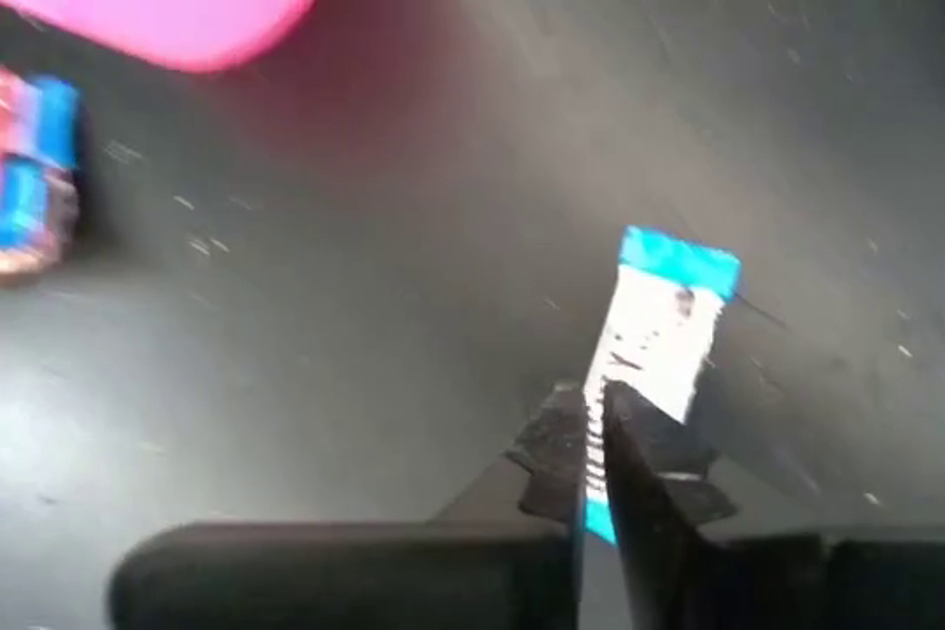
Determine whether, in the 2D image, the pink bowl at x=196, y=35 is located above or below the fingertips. above
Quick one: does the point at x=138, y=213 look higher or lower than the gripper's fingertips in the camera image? higher
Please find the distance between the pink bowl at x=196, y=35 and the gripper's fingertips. 193mm
